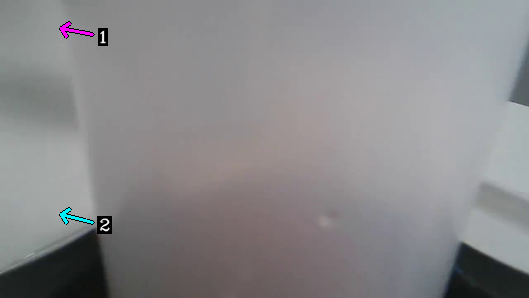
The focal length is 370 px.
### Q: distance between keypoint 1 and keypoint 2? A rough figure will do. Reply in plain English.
Close to 35 cm.

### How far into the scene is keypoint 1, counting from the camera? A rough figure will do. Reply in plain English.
45 cm or so.

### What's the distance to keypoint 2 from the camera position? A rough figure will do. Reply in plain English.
Approximately 18 cm.

